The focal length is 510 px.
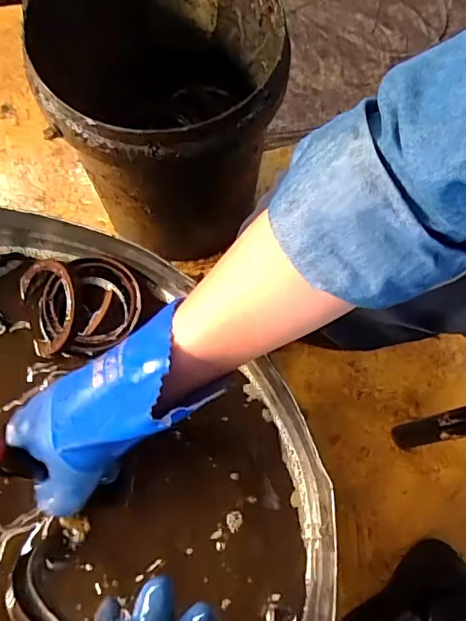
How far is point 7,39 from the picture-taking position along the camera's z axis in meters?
0.903

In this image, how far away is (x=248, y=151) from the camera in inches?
23.96

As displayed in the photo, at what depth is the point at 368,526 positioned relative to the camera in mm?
705

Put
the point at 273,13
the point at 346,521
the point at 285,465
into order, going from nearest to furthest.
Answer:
the point at 285,465 < the point at 273,13 < the point at 346,521

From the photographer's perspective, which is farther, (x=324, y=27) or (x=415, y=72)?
(x=324, y=27)

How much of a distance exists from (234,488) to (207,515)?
0.031m

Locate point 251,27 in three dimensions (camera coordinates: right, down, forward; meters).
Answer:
(0.023, -0.343, 0.628)

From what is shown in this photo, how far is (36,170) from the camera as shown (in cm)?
85.4

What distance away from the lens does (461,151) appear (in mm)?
223

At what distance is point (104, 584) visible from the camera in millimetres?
412

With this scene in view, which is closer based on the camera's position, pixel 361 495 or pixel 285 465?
pixel 285 465

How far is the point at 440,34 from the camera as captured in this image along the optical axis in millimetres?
949

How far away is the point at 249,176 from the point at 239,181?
18mm

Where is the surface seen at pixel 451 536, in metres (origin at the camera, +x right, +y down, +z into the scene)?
(0.302, 0.313, 0.696)

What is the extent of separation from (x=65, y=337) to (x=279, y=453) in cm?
21.4

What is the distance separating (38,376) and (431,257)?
0.352 meters

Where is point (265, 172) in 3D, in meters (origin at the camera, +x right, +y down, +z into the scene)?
(0.054, -0.225, 0.841)

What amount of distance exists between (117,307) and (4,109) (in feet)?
1.971

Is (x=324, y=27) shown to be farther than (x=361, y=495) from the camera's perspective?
Yes

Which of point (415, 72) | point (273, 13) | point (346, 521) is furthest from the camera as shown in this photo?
point (346, 521)

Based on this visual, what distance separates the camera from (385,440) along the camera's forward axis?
743 millimetres

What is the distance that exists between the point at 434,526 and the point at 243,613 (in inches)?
16.09

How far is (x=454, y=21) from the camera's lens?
954 millimetres
